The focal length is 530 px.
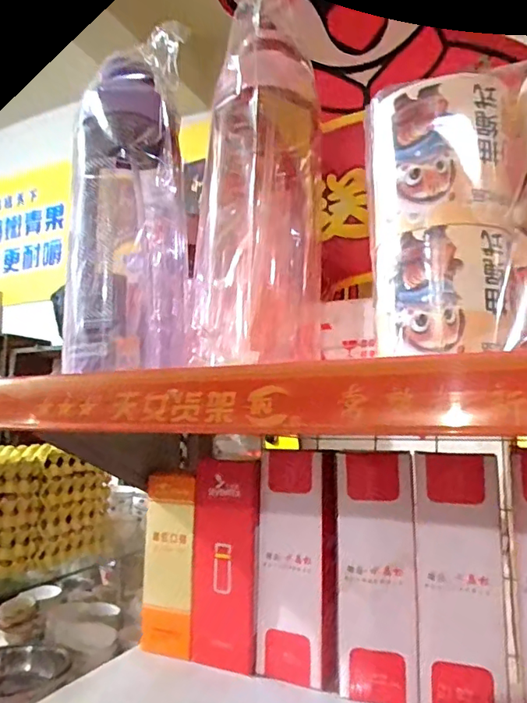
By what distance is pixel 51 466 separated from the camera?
2.094m

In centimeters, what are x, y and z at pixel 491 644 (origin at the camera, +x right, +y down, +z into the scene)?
(18.6, 23.8, 43.5)

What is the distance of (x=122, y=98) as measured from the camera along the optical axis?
0.478m

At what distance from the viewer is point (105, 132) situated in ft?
1.438

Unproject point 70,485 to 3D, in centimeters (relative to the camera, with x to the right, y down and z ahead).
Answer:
(-75.6, 52.7, 209.5)

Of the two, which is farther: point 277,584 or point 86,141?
point 277,584

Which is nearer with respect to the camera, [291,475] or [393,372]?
[393,372]

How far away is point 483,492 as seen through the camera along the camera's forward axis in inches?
18.03

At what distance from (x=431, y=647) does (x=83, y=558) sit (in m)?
2.166

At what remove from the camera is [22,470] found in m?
2.033

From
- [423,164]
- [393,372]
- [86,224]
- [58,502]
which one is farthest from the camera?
[58,502]

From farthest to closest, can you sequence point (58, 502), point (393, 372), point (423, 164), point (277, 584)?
1. point (58, 502)
2. point (277, 584)
3. point (423, 164)
4. point (393, 372)

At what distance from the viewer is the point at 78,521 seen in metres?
2.158

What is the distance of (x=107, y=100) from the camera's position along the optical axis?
46.0 cm

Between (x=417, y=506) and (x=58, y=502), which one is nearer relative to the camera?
(x=417, y=506)

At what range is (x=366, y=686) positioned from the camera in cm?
46.5

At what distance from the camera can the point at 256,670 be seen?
52.2 centimetres

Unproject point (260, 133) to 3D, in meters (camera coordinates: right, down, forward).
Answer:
(-0.002, -0.177, 0.433)

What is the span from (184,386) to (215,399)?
0.025m

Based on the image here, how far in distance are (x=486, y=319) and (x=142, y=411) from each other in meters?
0.206

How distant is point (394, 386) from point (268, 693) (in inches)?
15.76

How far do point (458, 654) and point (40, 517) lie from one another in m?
1.894

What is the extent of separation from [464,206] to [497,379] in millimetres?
97
